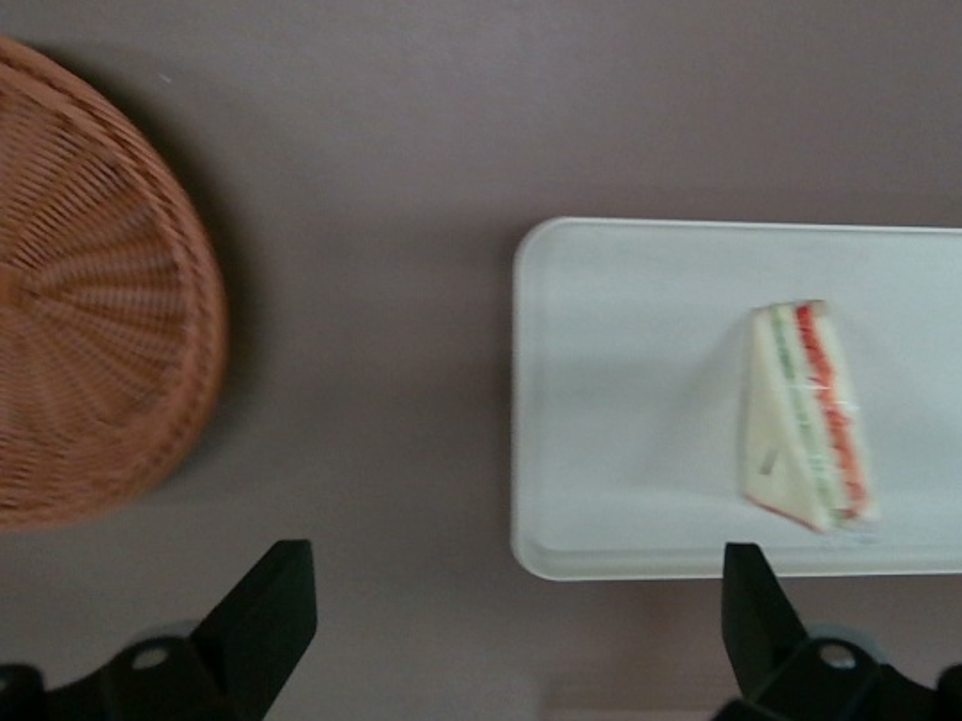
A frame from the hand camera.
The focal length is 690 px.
| the reddish-brown woven basket at (113, 304) depth value | 42.3 centimeters |
| finger alignment to the tray at (632, 307) | 5.1 centimeters right, 1.5 centimeters up |
| finger alignment to the reddish-brown woven basket at (113, 304) | 27.1 centimeters left, 2.3 centimeters up |
| the tray at (632, 307) depth along approach from the gripper tips | 30.1 centimeters |
